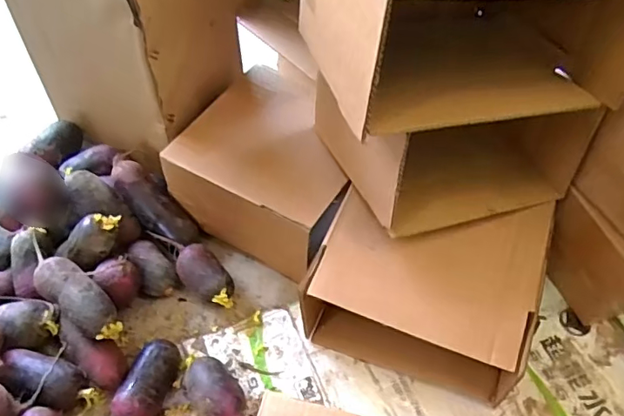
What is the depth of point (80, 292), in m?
0.68
